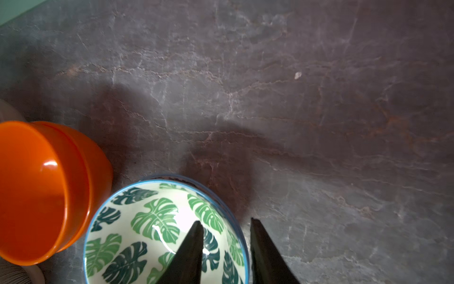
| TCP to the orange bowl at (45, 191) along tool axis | 6.8 centimeters |
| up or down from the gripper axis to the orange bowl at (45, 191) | down |
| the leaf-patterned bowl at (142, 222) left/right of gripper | left |
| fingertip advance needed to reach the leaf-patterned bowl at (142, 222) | 3.8 centimeters |
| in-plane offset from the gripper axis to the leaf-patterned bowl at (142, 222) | left: 7.7 centimeters, down: 4.3 centimeters |
